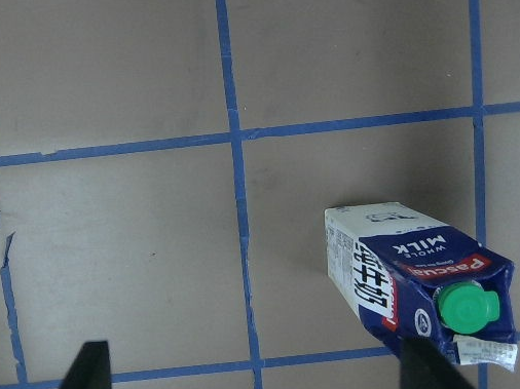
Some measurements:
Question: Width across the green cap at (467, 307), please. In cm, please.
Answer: 3.7 centimeters, roughly.

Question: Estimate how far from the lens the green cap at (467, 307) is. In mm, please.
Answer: 289 millimeters, roughly.

